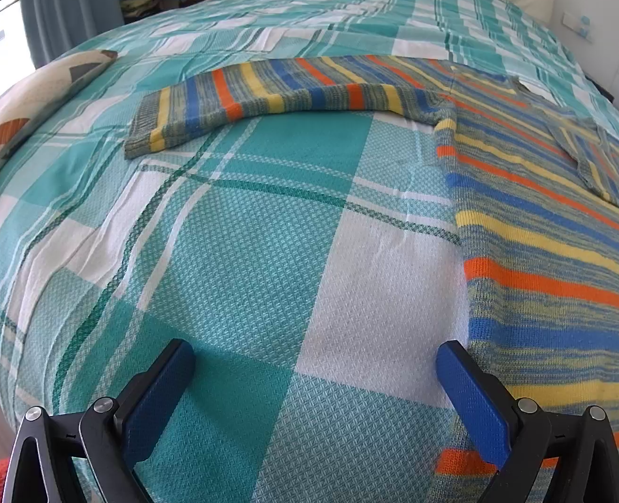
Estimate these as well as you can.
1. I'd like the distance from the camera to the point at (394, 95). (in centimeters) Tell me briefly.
The depth at the point at (394, 95) is 18.1 centimeters.
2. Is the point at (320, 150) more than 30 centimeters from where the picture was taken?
No.
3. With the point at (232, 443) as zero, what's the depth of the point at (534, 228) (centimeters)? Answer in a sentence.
Subtracting the depth of the point at (232, 443) from that of the point at (534, 228) gives 4.4 centimeters.
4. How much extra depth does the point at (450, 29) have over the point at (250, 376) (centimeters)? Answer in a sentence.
The point at (450, 29) is more remote from the camera than the point at (250, 376) by 39.2 centimeters.
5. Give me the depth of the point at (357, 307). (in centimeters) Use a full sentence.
The distance from the camera to the point at (357, 307) comes out to 10.5 centimeters.
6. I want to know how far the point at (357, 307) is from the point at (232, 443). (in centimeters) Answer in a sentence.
The point at (357, 307) and the point at (232, 443) sit about 6.7 centimeters from each other.
